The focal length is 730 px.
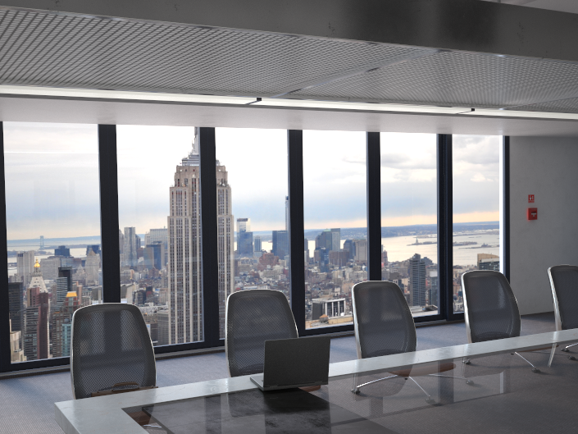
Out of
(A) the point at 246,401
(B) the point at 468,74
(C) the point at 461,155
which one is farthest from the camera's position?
(C) the point at 461,155

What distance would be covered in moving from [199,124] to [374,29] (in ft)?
17.4

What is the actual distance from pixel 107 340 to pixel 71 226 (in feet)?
12.1

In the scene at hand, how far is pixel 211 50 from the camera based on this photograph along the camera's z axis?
267cm

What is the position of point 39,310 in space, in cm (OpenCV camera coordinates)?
(-256, 96, 734)

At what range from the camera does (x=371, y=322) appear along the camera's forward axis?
4.94 m

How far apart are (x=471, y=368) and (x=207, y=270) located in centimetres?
444

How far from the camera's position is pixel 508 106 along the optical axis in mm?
4549

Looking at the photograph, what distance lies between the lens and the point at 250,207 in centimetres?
851

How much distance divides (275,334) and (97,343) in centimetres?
116

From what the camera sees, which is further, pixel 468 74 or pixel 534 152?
pixel 534 152

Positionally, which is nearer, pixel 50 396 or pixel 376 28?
pixel 376 28

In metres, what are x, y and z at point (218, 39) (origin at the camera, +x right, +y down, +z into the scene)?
(-0.24, -0.61, 2.49)

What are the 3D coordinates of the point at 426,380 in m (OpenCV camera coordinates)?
(0.76, 0.90, 4.03)

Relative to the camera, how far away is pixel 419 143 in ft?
31.9

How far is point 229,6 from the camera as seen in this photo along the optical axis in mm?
2239

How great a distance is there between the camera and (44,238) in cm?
736

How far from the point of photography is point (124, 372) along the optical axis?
13.3 feet

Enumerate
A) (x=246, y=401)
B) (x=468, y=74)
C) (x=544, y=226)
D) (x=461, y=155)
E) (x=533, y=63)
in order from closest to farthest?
(x=533, y=63) → (x=468, y=74) → (x=246, y=401) → (x=461, y=155) → (x=544, y=226)

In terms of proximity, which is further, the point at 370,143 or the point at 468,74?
the point at 370,143

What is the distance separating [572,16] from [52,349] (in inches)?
240

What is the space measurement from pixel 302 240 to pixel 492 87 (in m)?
5.21

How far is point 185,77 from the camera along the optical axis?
3256 mm
